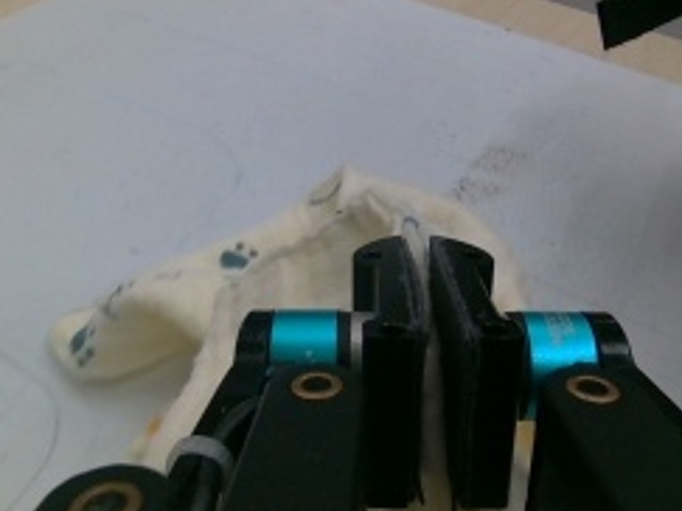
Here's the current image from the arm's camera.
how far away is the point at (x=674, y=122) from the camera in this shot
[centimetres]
33.0 centimetres.
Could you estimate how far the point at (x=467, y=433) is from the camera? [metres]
0.080 metres.
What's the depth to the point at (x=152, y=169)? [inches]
11.0 inches.
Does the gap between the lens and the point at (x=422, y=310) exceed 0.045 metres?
Yes.
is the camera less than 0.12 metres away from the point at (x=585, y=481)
Yes.
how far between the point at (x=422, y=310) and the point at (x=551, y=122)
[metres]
0.265 metres.
